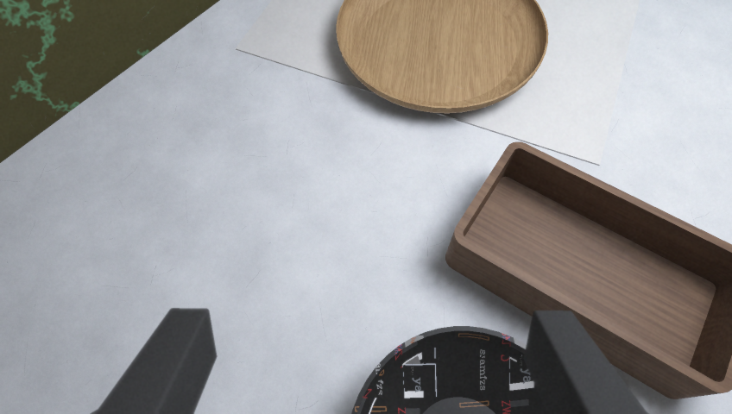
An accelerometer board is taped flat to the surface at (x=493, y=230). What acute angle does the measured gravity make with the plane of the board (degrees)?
90°
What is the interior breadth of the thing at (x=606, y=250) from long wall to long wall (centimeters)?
9.9 cm
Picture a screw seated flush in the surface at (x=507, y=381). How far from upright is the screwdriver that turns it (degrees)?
43°
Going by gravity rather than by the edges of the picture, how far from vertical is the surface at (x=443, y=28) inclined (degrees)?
90°
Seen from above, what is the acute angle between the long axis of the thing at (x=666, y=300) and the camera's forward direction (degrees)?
53°
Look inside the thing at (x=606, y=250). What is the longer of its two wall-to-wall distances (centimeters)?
19.4 cm
